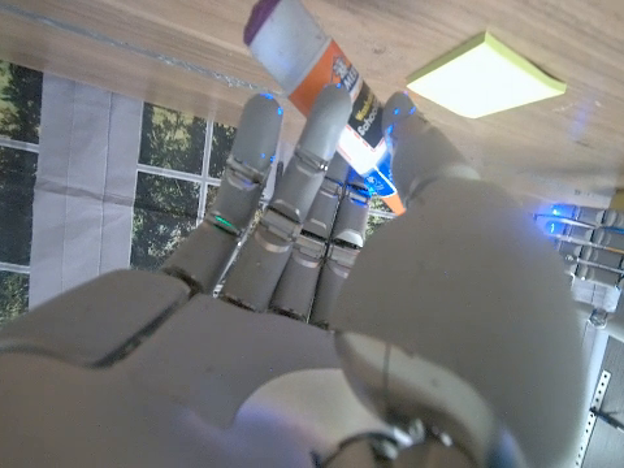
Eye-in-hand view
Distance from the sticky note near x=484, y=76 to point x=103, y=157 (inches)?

That's roughly 23.8 in.

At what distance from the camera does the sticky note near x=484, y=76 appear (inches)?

Approximately 7.2 in.

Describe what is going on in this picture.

A grey robotic hand is holding a glue stick with an orange, white and blue label near a wooden surface. A yellow pad of sticky notes is on the surface, and part of another robotic hand shows at the right edge. Windows with greenery outside are visible on the left.

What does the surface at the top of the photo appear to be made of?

Light-coloured wood

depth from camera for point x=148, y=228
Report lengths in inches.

Its depth is about 22.7 in.

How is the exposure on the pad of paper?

Very bright, almost washed out

